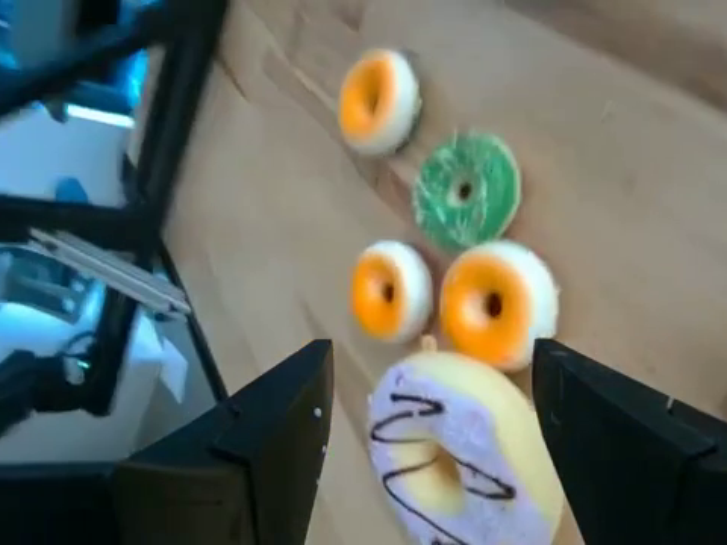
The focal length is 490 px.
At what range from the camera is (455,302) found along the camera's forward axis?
0.193 metres

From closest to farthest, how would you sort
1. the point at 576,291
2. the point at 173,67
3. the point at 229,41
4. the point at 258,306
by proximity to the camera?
the point at 576,291 → the point at 258,306 → the point at 229,41 → the point at 173,67

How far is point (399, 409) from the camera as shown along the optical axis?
0.186m

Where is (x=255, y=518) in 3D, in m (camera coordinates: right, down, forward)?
(-0.014, 0.031, 0.062)

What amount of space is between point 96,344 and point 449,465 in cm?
55.2

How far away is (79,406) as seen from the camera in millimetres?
619

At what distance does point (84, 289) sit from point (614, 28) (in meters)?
2.843

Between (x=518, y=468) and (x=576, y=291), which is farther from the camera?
(x=576, y=291)

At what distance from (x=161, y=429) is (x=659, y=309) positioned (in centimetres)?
338.5

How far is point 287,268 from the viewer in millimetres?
330

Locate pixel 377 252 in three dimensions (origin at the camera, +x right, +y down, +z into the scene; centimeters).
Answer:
(0.7, -1.0, 23.0)

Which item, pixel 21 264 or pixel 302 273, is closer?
pixel 302 273

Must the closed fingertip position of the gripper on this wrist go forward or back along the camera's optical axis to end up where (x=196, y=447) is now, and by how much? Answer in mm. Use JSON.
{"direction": "back", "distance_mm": 46}

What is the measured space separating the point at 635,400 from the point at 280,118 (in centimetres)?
31.4

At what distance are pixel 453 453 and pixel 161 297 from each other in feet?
1.211

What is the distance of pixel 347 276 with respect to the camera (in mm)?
278

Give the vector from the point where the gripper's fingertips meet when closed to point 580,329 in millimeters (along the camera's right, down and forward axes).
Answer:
(62, 1, 64)

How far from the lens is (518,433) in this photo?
0.156 metres

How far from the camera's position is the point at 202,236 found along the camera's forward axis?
446 mm

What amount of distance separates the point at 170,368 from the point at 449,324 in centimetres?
310.3

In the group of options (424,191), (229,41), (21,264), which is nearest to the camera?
(424,191)

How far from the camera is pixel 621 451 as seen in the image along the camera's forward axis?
0.226 feet

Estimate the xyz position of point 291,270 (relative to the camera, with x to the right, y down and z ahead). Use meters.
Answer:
(-0.047, -0.001, 0.325)

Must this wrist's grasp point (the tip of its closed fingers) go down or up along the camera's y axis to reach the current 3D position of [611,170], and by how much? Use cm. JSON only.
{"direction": "up", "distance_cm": 5.5}

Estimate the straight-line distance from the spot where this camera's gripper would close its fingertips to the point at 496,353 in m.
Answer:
0.077

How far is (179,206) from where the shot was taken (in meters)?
0.494
